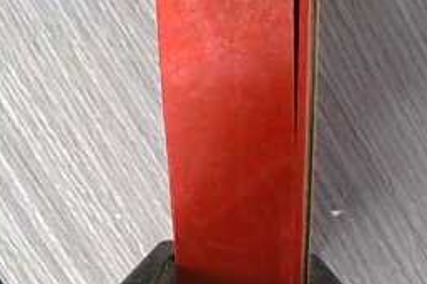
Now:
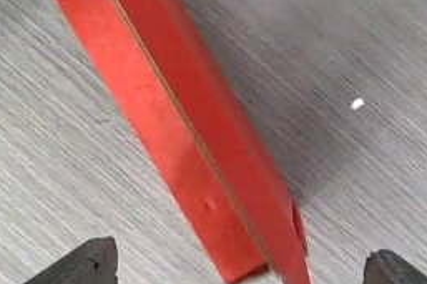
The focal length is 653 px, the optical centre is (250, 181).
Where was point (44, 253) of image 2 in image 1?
[62, 152]
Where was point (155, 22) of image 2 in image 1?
moved
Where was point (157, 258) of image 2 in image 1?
hidden
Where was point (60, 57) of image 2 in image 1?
out of view
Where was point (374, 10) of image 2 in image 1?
out of view
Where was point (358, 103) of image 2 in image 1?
out of view
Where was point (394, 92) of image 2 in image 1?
out of view
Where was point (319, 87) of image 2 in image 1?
out of view
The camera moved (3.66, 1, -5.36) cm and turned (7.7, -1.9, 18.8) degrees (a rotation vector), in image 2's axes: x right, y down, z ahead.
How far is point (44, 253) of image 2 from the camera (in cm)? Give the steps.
In image 1: (62, 152)
Lens distortion: small
Without the rotation = (62, 152) rotated by (-7.7, 1.9, -18.8) degrees = (98, 297)
Disparity in x = 98 − 44 = 54 px
Pixels from centre = 98 − 250 = -152 px
Depth = (focal length × move right − pixels from centre × move ahead) ÷ disparity = (653 × 3.66 − (-152) × (-5.36)) ÷ 54 = (2389.98 − 814.72) ÷ 54 = 1575.26 ÷ 54 = 29.2 cm
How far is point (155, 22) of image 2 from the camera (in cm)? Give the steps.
In image 1: it moved, so can't triangulate
Depth by eye ≈ 17.5 cm
